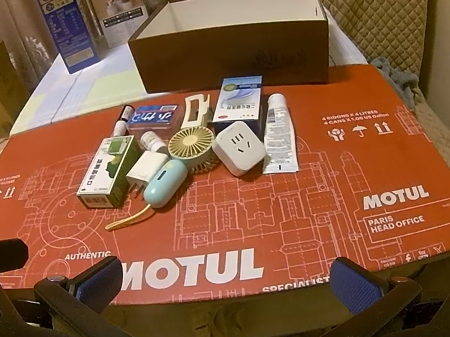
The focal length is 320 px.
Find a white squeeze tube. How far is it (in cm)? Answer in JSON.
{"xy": [280, 137], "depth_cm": 43.2}
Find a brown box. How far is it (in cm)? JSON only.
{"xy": [197, 40], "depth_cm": 48.9}
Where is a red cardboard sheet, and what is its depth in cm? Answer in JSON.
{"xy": [372, 194], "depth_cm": 35.3}
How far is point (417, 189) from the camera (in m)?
0.344
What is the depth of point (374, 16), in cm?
81.8
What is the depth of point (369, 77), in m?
0.516
